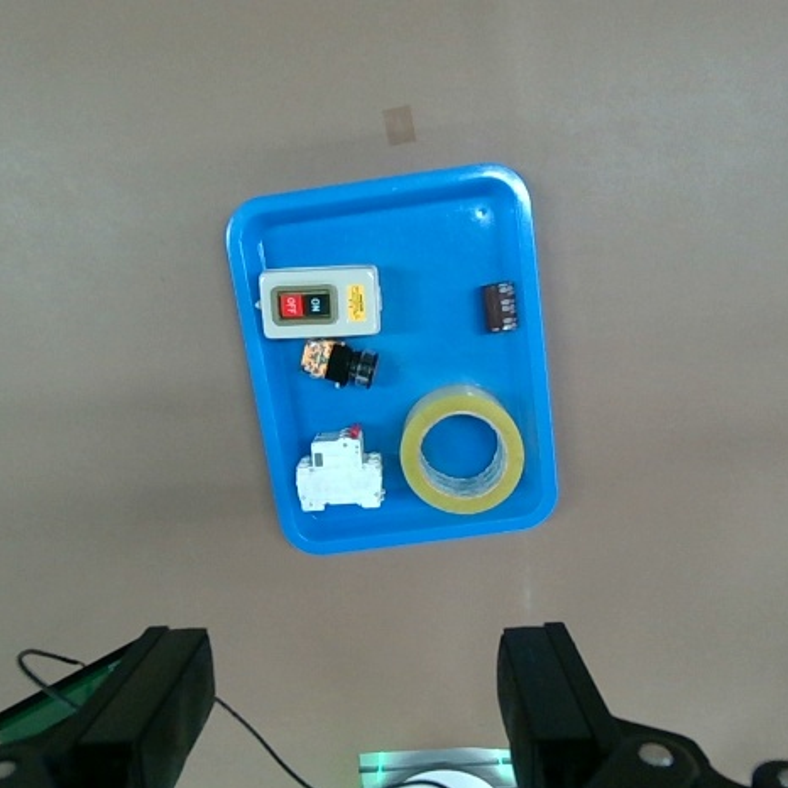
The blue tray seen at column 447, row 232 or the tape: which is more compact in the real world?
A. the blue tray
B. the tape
B
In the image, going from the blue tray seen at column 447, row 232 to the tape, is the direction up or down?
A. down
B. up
A
